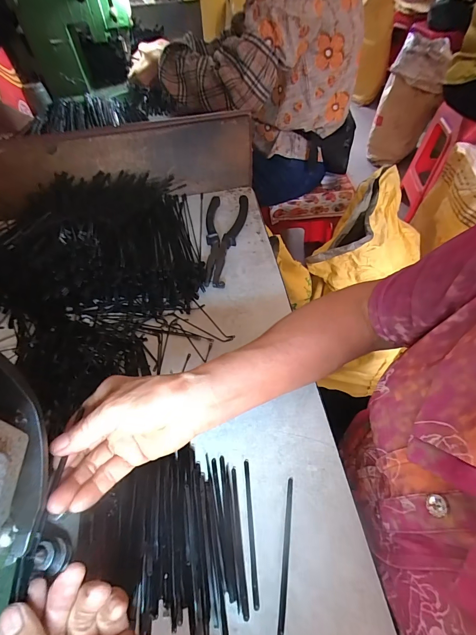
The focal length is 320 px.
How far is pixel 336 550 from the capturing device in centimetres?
25.3

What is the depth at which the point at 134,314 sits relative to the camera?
403 millimetres

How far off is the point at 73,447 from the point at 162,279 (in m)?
0.233

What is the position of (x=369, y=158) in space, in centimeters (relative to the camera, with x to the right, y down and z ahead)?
(90.2, -108.9, 220.4)

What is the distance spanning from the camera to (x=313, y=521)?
0.871 feet

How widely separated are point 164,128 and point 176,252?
19.3 centimetres

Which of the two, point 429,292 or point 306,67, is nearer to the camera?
point 429,292

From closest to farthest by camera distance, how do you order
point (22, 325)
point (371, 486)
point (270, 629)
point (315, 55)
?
1. point (270, 629)
2. point (371, 486)
3. point (22, 325)
4. point (315, 55)

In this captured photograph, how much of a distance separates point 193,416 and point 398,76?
231.7cm

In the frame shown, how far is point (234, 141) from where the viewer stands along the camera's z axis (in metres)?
0.518

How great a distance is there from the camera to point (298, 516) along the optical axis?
268 millimetres

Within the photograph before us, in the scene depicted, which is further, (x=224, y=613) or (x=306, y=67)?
(x=306, y=67)

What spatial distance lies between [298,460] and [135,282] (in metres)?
0.280

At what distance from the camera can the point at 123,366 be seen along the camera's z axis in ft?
1.171

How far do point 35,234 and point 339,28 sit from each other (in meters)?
0.800

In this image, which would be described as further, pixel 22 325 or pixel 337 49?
pixel 337 49

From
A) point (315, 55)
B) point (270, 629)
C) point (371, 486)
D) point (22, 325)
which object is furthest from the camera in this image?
point (315, 55)

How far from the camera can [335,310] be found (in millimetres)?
313

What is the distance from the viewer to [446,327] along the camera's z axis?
22.4 centimetres

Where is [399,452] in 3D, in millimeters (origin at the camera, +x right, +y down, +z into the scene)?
(114, 95, 227)

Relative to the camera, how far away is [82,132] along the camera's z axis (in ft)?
1.547

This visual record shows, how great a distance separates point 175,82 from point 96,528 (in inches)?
35.20

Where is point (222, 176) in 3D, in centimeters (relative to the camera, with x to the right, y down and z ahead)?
(-2.8, -24.4, 56.0)
